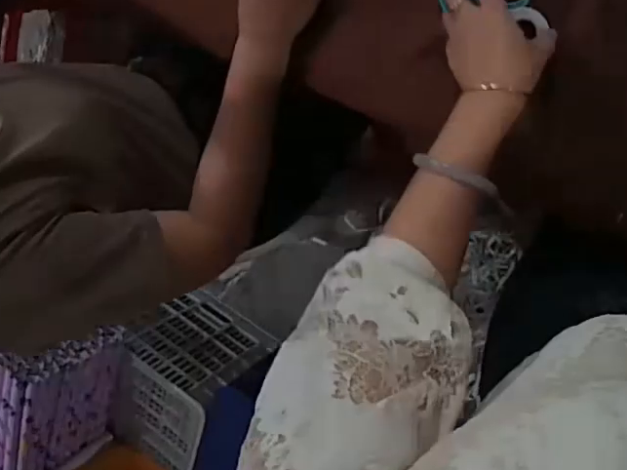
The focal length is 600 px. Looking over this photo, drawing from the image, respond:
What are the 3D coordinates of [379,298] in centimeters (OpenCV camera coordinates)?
(4.1, 4.0, 37.4)

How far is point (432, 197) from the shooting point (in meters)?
0.411

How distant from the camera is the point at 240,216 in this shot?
2.188ft

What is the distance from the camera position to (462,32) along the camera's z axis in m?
0.466

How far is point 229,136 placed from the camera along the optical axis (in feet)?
2.001

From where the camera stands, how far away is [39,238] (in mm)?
513

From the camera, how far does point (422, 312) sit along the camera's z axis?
0.361m

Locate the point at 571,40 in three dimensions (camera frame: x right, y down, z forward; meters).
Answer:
(0.221, -0.182, 0.484)

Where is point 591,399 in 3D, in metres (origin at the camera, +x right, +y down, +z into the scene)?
(0.115, 0.069, 0.225)

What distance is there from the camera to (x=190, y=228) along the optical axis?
0.617 meters

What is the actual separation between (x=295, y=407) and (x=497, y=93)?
0.277m

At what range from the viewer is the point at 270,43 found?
0.575 meters

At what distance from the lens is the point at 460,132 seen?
42.2 centimetres
